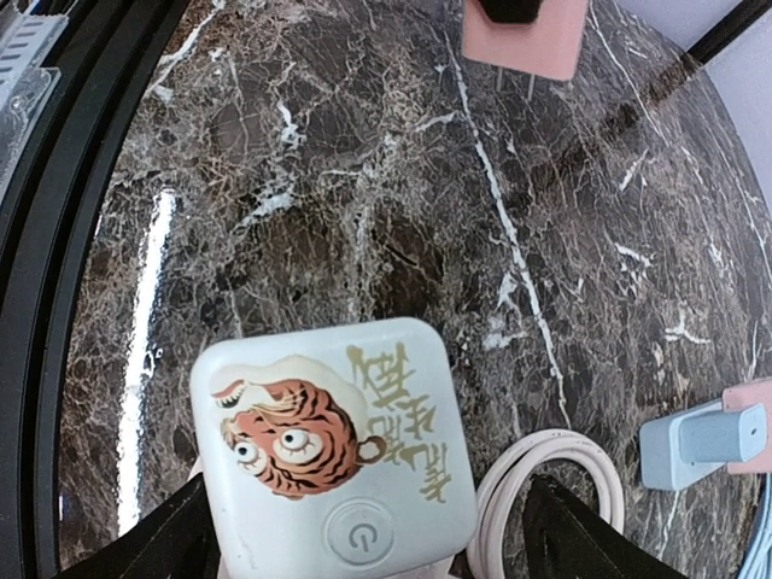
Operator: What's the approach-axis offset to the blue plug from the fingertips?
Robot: 5.9 centimetres
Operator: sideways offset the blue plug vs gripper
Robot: Right 17.5 centimetres
